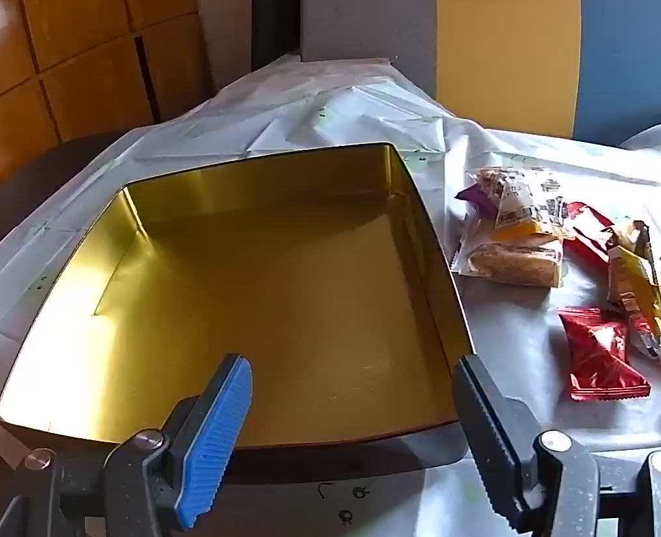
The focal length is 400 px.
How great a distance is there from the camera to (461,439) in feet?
0.529

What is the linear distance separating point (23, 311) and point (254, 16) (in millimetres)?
1099

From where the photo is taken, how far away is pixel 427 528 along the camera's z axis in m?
0.160

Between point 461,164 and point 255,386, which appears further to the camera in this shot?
point 461,164

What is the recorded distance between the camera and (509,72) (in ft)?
2.756

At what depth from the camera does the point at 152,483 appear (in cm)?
6.6

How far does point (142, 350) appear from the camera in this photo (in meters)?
0.266

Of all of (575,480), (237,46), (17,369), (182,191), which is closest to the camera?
(575,480)

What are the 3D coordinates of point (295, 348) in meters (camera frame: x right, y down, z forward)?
(-0.023, 0.051, 0.254)

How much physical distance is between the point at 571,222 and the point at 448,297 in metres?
0.176

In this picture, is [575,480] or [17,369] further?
[17,369]

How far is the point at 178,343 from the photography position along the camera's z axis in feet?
0.876

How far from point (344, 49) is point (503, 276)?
2.948 feet

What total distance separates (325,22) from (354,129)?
0.638m

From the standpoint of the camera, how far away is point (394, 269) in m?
0.297

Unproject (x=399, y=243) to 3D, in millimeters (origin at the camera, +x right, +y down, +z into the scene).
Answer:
(55, -20, 318)

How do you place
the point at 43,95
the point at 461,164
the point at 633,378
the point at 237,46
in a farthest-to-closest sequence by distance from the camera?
the point at 237,46, the point at 43,95, the point at 461,164, the point at 633,378

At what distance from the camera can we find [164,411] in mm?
226

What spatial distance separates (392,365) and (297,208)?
0.194m

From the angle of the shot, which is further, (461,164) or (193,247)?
(461,164)

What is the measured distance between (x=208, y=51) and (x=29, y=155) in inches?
34.48

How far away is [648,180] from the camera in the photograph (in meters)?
0.368

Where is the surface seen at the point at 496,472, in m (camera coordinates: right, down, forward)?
(0.034, 0.044, 0.072)
